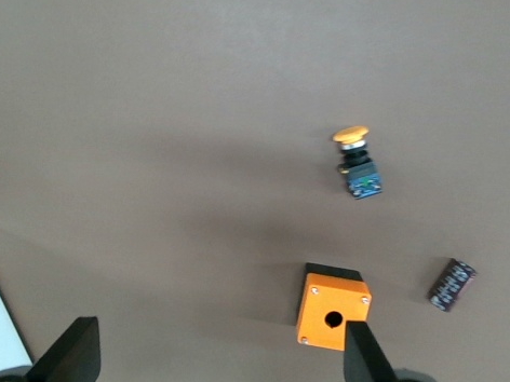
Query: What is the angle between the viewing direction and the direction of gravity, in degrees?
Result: 15
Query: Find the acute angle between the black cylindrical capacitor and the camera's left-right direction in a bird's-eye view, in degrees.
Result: 60
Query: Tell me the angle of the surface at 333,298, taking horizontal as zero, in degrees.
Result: 2
